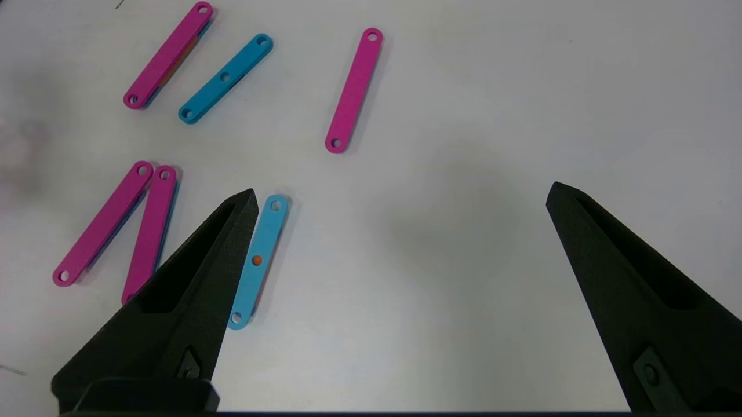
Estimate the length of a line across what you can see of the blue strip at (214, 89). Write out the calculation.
Real size ≈ 11.7 cm
Opposite edges: (182, 120), (269, 37)
Apparent size = √((269 − 182)² + (120 − 37)²) = 120 px
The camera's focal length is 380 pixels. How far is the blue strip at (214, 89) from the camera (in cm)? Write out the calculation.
Distance = focal length × real size / apparent size = 380 × 11.7 / 120 = 37.0 cm
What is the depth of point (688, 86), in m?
0.355
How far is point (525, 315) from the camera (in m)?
0.318
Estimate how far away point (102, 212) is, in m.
0.338
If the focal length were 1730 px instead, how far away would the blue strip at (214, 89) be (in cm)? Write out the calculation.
Distance = focal length × real size / apparent size = 1730 × 11.7 / 120 = 168.7 cm
